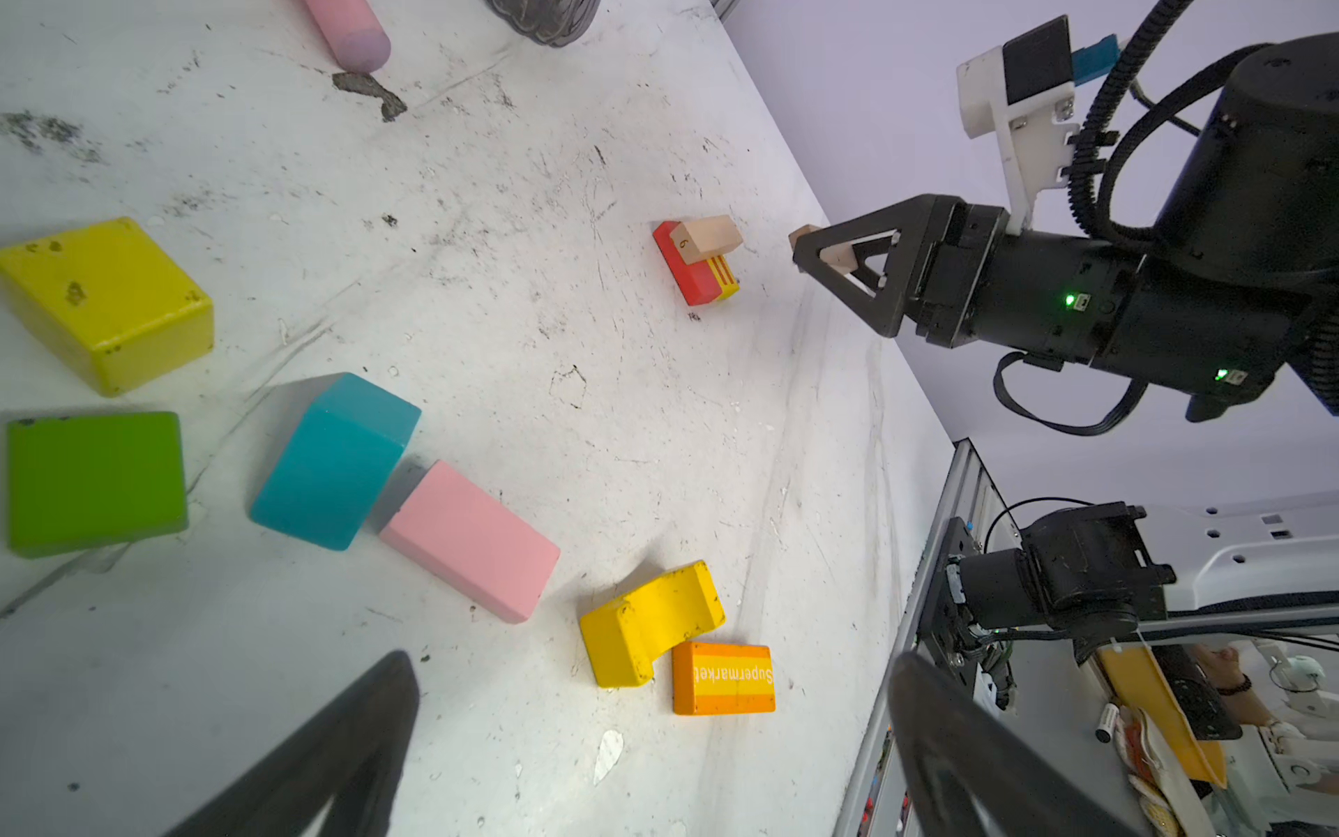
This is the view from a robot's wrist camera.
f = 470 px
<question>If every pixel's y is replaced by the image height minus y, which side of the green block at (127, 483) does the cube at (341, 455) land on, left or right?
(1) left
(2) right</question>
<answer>(2) right</answer>
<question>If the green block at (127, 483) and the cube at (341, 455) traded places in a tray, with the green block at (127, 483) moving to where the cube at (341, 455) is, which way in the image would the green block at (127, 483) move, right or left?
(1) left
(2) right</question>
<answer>(2) right</answer>
